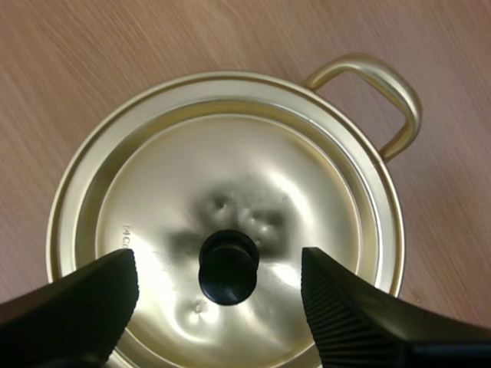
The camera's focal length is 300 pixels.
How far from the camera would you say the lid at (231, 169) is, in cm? 14.8 cm, roughly.
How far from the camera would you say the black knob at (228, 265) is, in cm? 11.6 cm, roughly.
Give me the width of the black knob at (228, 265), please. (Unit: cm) Around 2.2 cm across.
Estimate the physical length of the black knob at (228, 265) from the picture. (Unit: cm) Around 3.3 cm long.
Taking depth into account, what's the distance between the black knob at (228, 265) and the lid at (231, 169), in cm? Around 5.0 cm, point to point.
